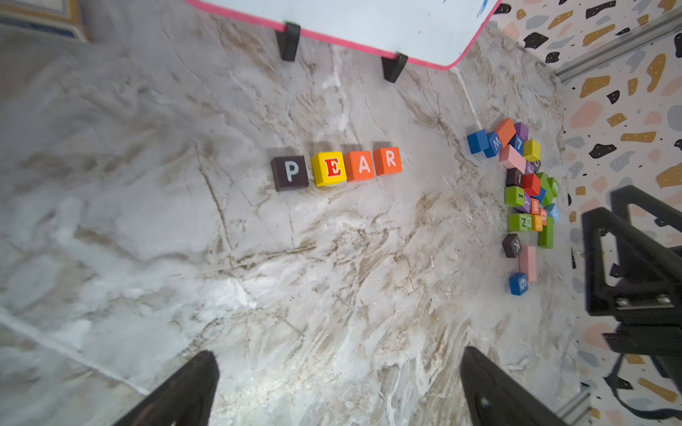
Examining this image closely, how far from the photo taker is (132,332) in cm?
17.6

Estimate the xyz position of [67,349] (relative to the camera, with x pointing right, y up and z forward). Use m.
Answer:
(-0.182, -0.085, 0.158)

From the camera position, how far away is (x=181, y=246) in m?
0.20

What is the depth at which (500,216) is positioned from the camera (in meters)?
0.43

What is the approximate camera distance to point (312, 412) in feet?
0.78

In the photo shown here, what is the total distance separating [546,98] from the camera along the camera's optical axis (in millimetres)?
562

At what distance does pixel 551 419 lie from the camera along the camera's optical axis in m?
0.06

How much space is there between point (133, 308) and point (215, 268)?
0.193 ft

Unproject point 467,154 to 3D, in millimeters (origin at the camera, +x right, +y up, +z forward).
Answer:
(201, 86, 394)

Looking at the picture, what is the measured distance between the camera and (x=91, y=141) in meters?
0.17

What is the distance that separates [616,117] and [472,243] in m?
0.52

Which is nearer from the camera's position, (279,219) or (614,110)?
(279,219)

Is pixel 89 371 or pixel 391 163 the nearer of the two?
pixel 89 371

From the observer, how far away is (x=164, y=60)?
0.20 metres

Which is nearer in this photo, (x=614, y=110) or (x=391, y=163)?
(x=391, y=163)

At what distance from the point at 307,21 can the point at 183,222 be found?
0.20m

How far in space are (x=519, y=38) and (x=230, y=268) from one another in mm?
705

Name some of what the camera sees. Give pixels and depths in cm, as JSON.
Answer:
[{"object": "spare blocks", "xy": [527, 185], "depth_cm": 44.4}, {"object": "desk", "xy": [334, 279], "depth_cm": 26.2}]
